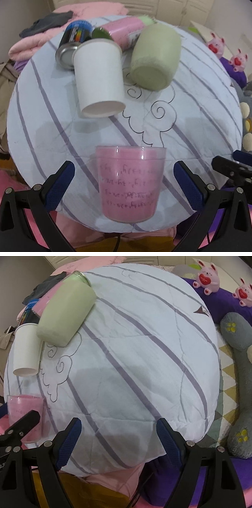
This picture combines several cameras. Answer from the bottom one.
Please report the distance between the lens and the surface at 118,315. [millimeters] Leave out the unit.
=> 168
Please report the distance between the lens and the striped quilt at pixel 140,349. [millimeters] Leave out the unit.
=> 144
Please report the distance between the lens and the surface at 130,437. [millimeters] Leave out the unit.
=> 122
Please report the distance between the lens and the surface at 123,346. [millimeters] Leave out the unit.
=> 150
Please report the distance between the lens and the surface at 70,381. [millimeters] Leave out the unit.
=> 155
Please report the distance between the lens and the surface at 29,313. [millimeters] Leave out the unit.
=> 178
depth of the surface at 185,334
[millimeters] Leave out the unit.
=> 138
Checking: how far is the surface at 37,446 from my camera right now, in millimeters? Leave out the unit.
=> 142
